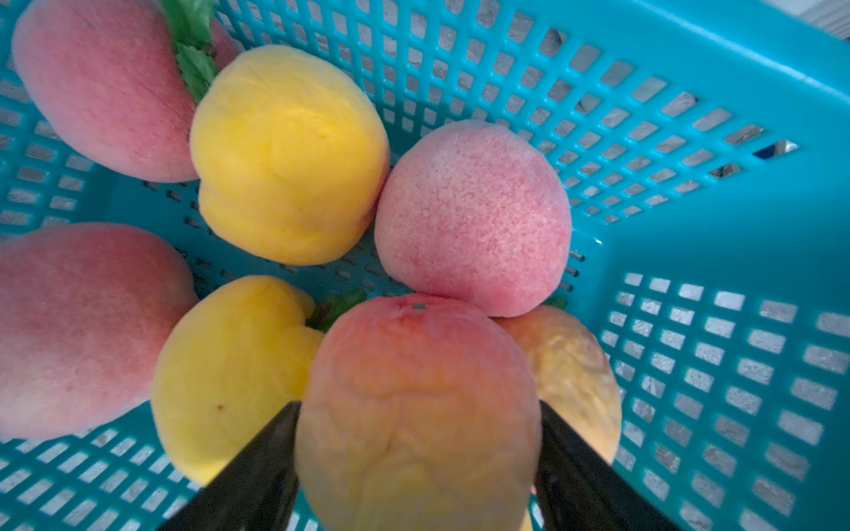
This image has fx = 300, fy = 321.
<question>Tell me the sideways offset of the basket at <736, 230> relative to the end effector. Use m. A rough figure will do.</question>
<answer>Best guess: 0.12 meters right.</answer>
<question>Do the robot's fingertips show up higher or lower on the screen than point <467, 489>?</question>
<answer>In the shot, the robot's fingertips appear higher than point <467, 489>.</answer>
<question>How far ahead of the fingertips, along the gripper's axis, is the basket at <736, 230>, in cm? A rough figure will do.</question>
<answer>Looks like 4 centimeters.</answer>
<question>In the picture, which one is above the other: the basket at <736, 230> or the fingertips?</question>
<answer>The basket at <736, 230> appears above the fingertips in the picture.</answer>
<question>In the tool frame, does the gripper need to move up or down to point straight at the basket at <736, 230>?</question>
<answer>You'd move up.</answer>
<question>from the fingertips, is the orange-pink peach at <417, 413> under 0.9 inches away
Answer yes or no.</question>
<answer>no</answer>
